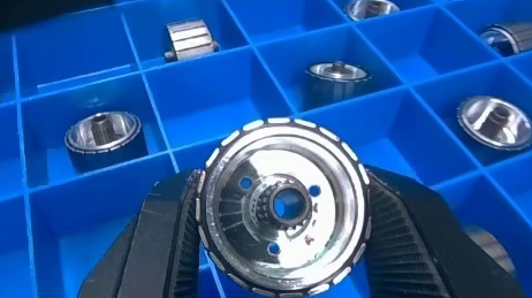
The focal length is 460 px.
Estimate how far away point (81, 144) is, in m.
0.19
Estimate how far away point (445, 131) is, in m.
0.18
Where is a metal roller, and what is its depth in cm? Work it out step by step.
Location: (283, 199)
Edges: (283, 119), (283, 297)
Span in the image = 297 - 119 = 178 px
Actual span ≈ 3.5 cm
Depth = focal length · actual span / span in the image = 460 · 3.5 / 178 = 9.0 cm
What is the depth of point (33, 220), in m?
0.16
